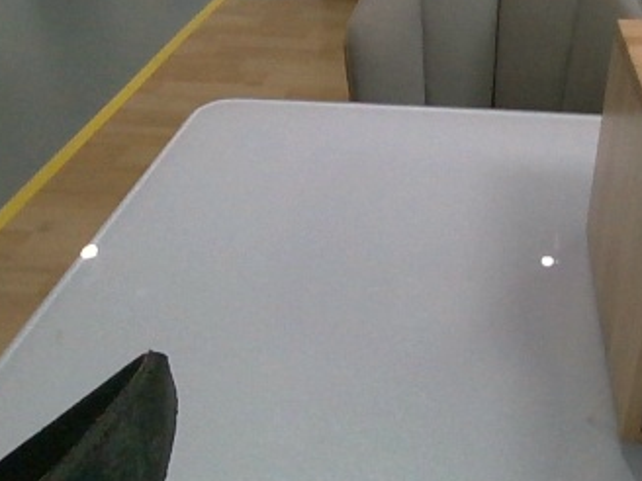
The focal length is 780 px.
For my depth test, please say which of point (596, 452) and point (427, 2) is the farther object. point (427, 2)
Quick one: depth of point (222, 311)? A rough figure will do. Don't use digits. six hundred eighty-three millimetres
Give me the range from the camera to point (558, 470). A rough figure will do. Don't use digits. five hundred ten millimetres
How much is the distance from point (558, 470) to point (560, 390)? A rough figure will do. Don't use digits. seventy-five millimetres
